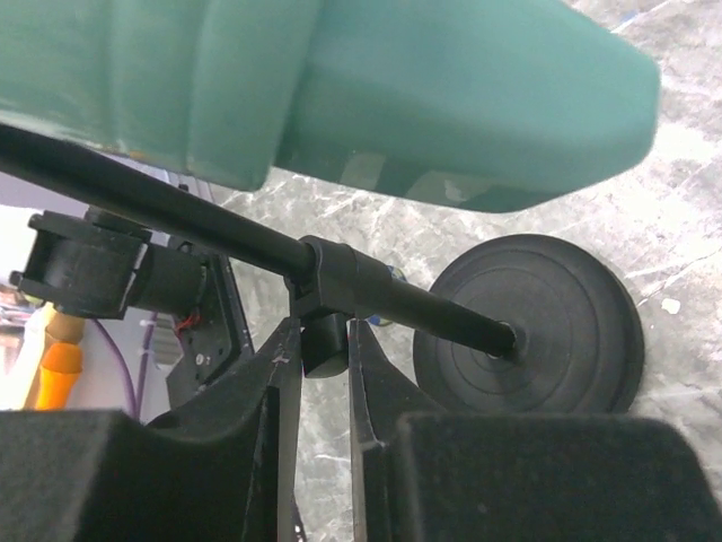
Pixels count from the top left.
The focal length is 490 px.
distance from camera to the spot at pixel (x=542, y=311): 244 millimeters
sensor-to-spot at pixel (x=677, y=247) distance: 217 millimeters
estimated 3D distance, the spot at pixel (x=360, y=374) to the spot at pixel (x=500, y=395): 173 millimeters
the spot at pixel (x=500, y=395) distance to camera: 249 millimeters
range to the spot at pixel (x=61, y=217): 368 millimeters
the spot at pixel (x=542, y=311) → the spot at pixel (x=61, y=217) length: 349 millimeters
